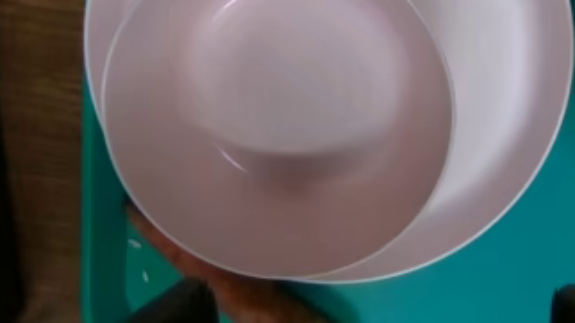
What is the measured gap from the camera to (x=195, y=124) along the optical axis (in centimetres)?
24.6

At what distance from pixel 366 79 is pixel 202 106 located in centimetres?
6.8

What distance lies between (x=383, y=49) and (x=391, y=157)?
4.4 cm

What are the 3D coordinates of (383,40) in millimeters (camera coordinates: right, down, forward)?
(38, -48, 225)

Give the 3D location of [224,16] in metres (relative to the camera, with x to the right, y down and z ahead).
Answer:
(-0.025, -0.058, 0.234)

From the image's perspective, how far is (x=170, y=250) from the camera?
0.864ft

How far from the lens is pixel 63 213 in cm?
28.4

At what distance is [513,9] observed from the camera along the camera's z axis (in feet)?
0.704

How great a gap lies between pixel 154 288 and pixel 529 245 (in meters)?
0.174

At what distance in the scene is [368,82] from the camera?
0.235 metres

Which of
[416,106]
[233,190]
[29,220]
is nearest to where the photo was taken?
[416,106]

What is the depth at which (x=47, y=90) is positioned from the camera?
0.870ft

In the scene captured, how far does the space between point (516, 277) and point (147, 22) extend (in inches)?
7.60

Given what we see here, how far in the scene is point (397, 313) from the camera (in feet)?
0.906

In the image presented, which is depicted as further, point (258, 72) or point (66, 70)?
point (66, 70)

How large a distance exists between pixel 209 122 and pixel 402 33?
88 millimetres

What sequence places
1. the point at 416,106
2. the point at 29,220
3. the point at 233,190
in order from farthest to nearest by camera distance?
the point at 29,220
the point at 233,190
the point at 416,106

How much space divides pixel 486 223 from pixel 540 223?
0.038 metres

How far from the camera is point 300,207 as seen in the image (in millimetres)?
244

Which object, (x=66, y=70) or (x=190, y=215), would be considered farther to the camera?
(x=66, y=70)

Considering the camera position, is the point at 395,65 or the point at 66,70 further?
the point at 66,70

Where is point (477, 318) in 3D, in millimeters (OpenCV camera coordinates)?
(90, 75, 272)

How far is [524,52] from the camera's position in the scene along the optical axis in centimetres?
21.8
